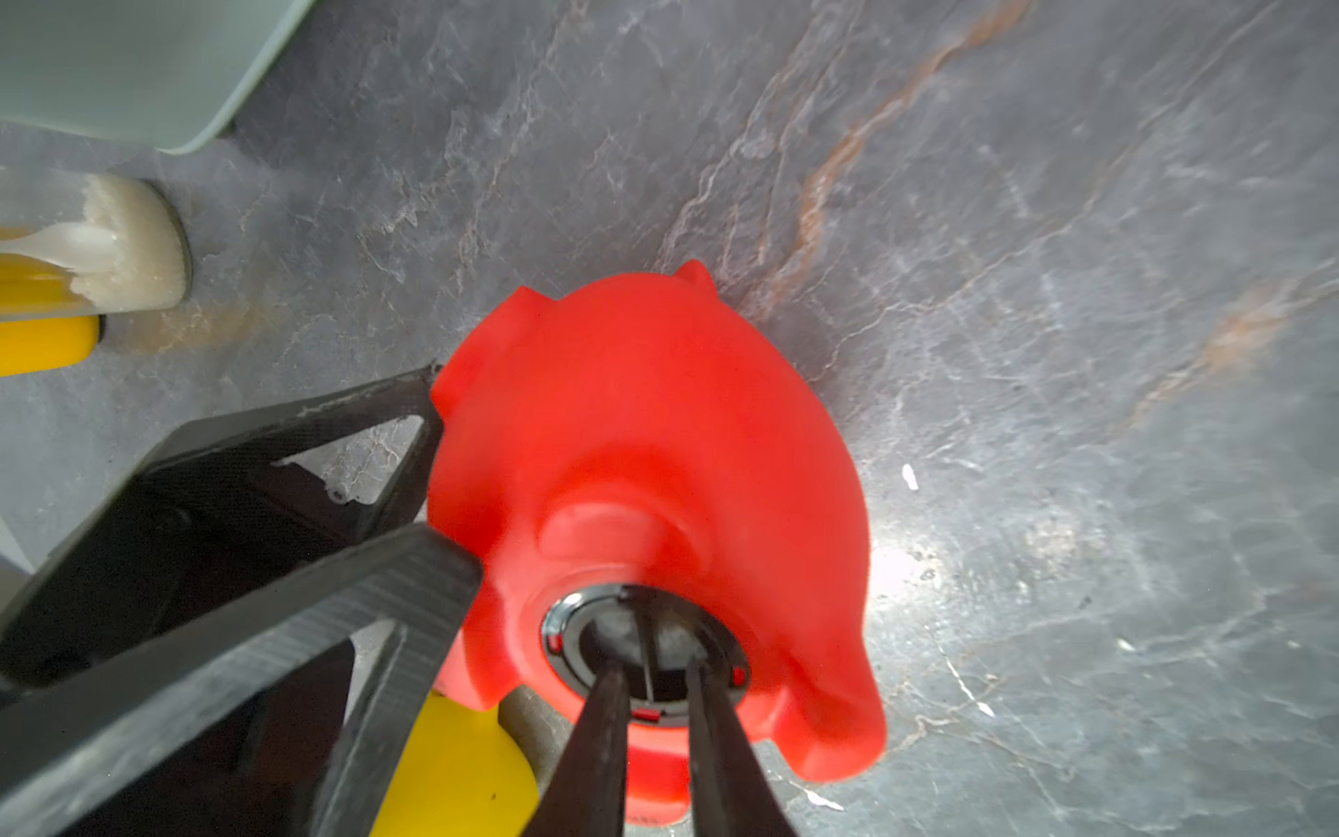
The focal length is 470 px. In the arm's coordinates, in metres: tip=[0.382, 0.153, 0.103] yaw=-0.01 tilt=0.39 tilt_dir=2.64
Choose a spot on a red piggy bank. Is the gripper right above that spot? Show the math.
Red piggy bank: at (651, 450)
Where the gripper would land: (657, 684)
Offset right in the picture: about -0.001 m
Offset up in the picture: about 0.046 m
Picture right, in the arm's axes = (cos(yaw), sin(yaw)) = (cos(-0.01), sin(-0.01)) = (1.000, -0.010)
Picture up, in the arm's axes = (-sin(yaw), cos(yaw)) = (0.010, 1.000)
Move = offset right * picture right + offset up * picture up = -0.001 * (1.000, -0.010) + 0.046 * (0.010, 1.000) = (-0.001, 0.046) m
New position = tip + move = (0.382, 0.153) + (-0.001, 0.046) = (0.381, 0.199) m
Length of the move = sqrt((-0.001)^2 + 0.046^2) = 0.046 m
Lined up (within 0.02 m)? 0.046 >= 0.02, so no
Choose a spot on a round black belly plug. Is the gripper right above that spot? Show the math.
Round black belly plug: at (673, 635)
Where the gripper would land: (657, 684)
Offset right in the picture: about 0.004 m
Offset up in the picture: about 0.011 m
Picture right, in the arm's axes = (cos(yaw), sin(yaw)) = (cos(-0.01), sin(-0.01)) = (1.000, -0.010)
Picture up, in the arm's axes = (-sin(yaw), cos(yaw)) = (0.010, 1.000)
Move = offset right * picture right + offset up * picture up = 0.004 * (1.000, -0.010) + 0.011 * (0.010, 1.000) = (0.004, 0.011) m
New position = tip + move = (0.382, 0.153) + (0.004, 0.011) = (0.386, 0.164) m
Length of the move = sqrt(0.004^2 + 0.011^2) = 0.012 m
Lined up (within 0.02 m)? 0.012 < 0.02, so yes
